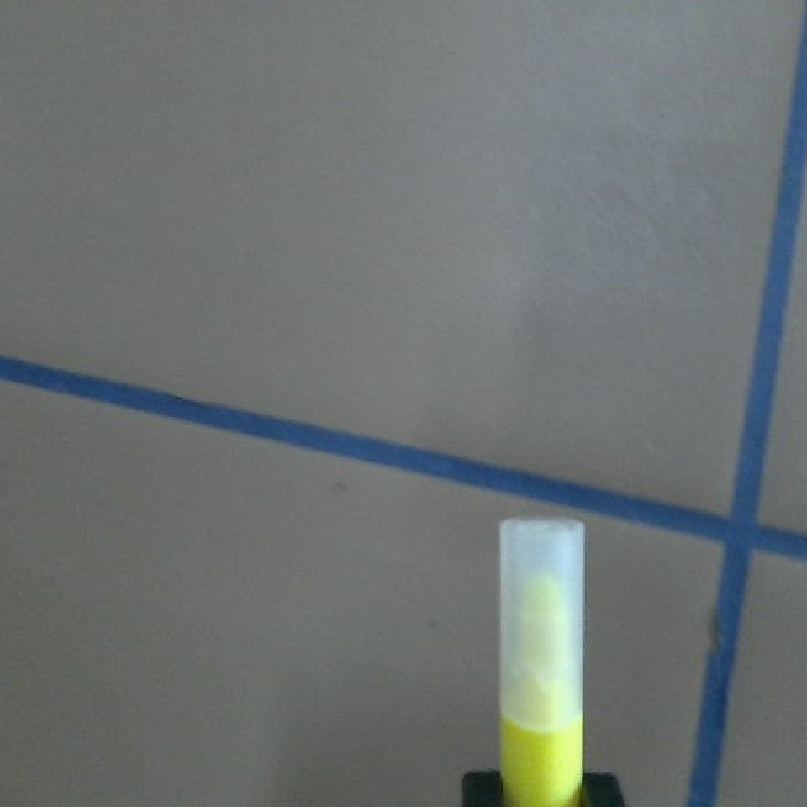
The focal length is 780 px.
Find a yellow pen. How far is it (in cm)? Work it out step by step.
Location: (542, 550)
Endpoints: (501, 663), (582, 663)
Span in pixels = 582 − 501 = 81 px
Real span ≈ 1.4 cm
Depth = focal length × real span ÷ span in pixels = 780 × 1.4 ÷ 81 = 13.5 cm
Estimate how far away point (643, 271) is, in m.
0.331
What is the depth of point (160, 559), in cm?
31.9
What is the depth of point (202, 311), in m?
0.342
